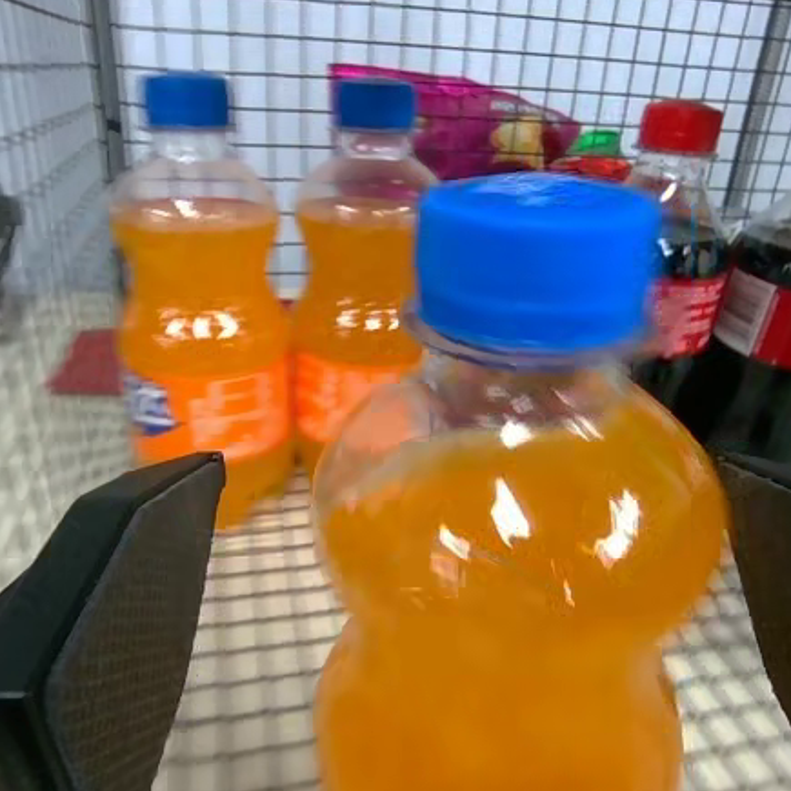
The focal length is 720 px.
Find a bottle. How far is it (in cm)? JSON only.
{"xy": [522, 517], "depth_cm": 8.6}
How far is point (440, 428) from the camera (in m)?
0.092
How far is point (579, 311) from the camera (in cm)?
7.7
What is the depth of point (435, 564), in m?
0.089
